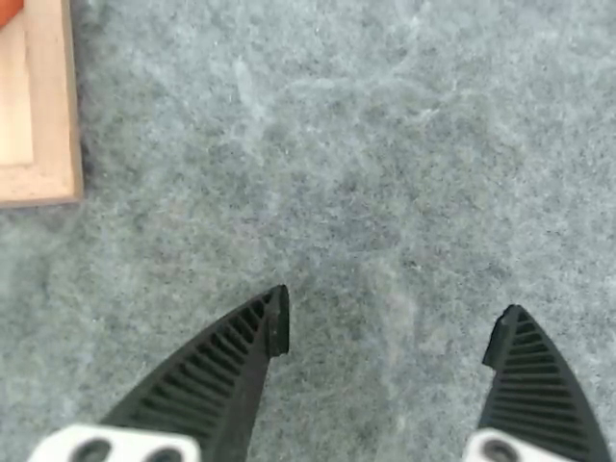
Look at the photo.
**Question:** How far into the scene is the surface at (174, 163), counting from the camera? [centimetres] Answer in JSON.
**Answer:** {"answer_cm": 13.7}

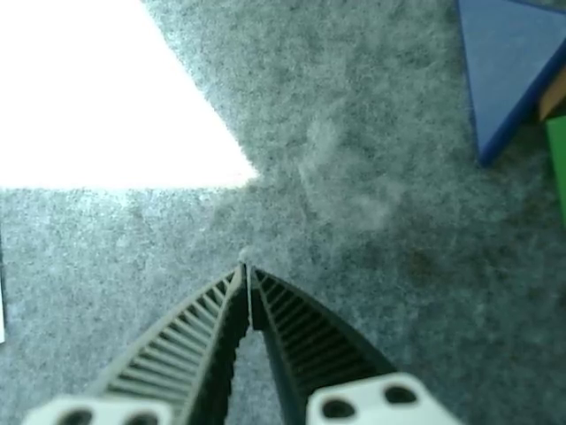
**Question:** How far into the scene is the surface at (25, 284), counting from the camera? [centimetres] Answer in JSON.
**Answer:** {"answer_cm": 18.4}

